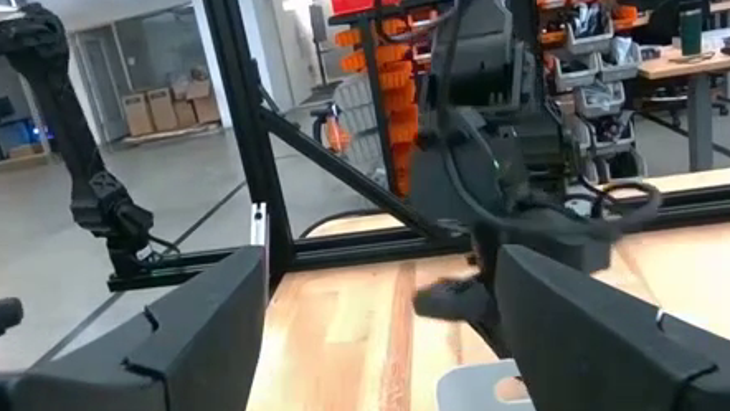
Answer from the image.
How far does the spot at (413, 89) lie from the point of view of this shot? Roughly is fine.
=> 9ft.
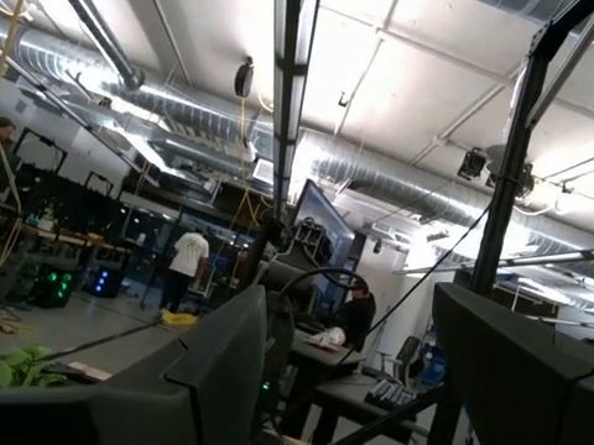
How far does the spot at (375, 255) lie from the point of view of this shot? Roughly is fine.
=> 16ft.
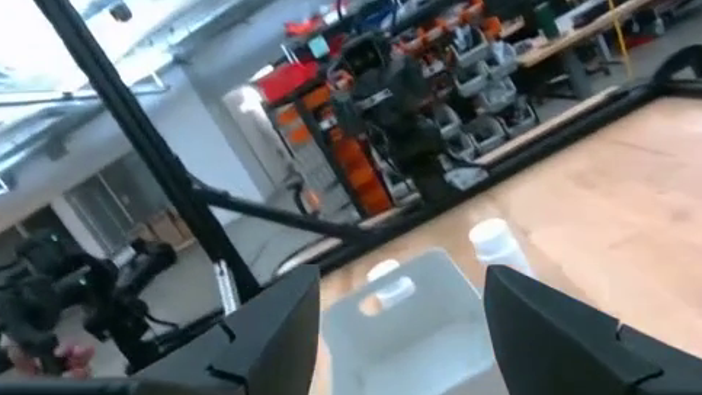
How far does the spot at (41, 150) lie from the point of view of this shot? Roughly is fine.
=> 15ft.
